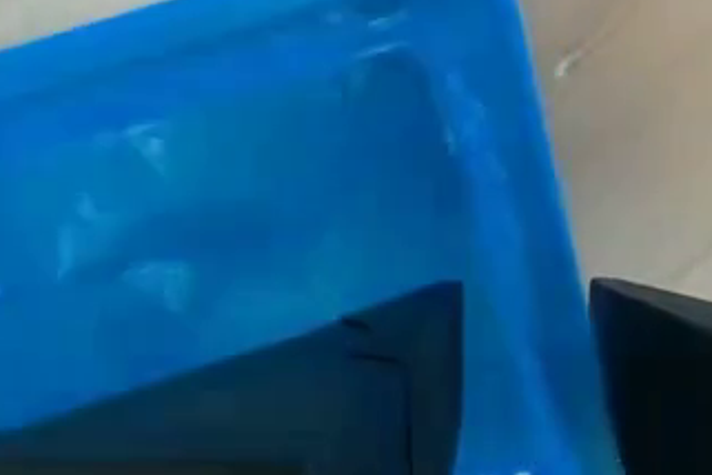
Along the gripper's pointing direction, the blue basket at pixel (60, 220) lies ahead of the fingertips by 2.8 cm.
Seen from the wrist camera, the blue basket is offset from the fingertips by 8.5 cm left.
